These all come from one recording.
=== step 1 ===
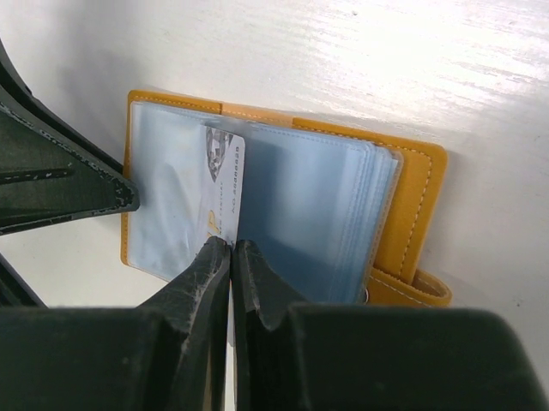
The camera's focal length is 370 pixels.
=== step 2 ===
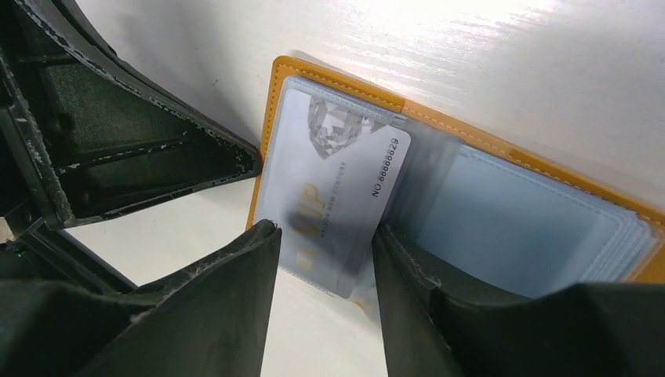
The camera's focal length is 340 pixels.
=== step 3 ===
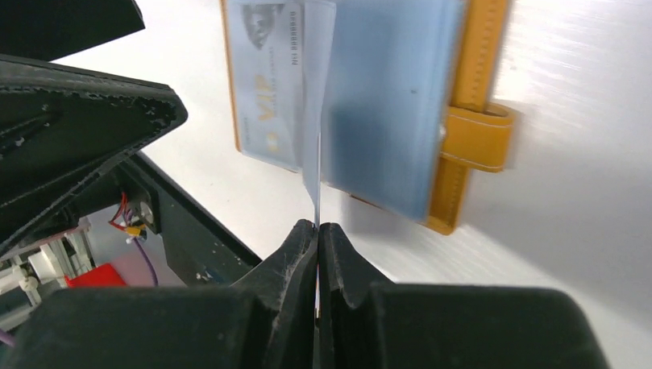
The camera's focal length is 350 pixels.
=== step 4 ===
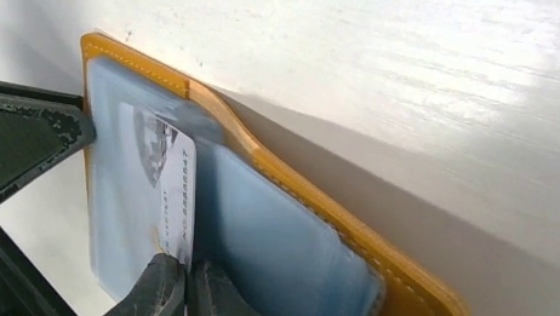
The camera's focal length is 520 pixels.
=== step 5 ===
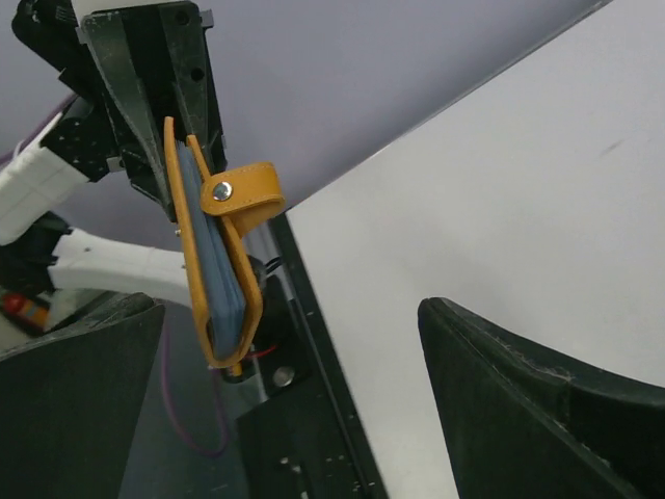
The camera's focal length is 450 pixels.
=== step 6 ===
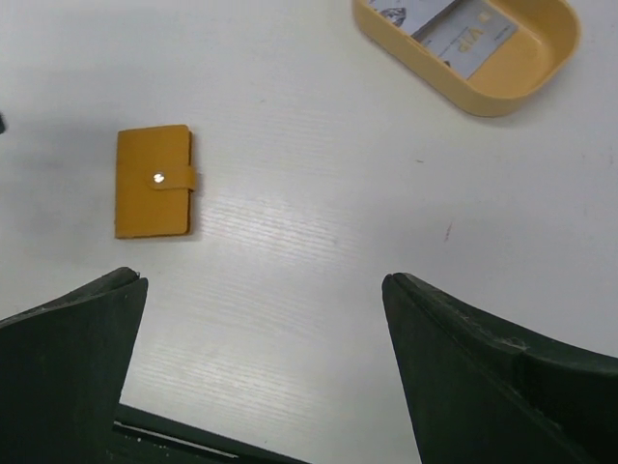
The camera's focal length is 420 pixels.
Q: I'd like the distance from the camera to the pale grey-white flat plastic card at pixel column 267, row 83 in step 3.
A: 19.9 cm
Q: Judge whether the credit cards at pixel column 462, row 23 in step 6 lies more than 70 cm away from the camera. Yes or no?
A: no
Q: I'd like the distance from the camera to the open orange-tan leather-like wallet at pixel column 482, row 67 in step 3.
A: 13.1 cm
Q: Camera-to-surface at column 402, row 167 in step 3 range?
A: 15.6 cm
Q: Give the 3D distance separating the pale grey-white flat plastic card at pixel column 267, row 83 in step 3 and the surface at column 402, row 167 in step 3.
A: 9.4 cm
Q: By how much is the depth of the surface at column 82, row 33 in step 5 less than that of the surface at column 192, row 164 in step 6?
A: 15.9 cm
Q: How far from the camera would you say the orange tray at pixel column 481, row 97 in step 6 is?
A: 34.8 cm
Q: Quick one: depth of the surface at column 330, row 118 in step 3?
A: 17.5 cm
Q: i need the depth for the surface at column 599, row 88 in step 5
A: 64.8 cm
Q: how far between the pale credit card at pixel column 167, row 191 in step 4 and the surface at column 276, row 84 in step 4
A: 4.7 cm
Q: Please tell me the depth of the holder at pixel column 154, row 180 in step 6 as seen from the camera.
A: 37.1 cm
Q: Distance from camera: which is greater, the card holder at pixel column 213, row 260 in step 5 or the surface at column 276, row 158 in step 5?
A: the surface at column 276, row 158 in step 5
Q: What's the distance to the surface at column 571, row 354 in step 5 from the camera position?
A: 45.7 cm
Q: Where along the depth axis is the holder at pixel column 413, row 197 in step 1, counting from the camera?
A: 13.7 cm
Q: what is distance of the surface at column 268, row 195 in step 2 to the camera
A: 16.4 cm
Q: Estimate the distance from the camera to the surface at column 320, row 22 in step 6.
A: 40.7 cm
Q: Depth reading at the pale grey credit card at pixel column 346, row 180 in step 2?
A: 14.4 cm
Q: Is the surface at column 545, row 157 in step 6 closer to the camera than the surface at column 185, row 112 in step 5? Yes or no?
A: no
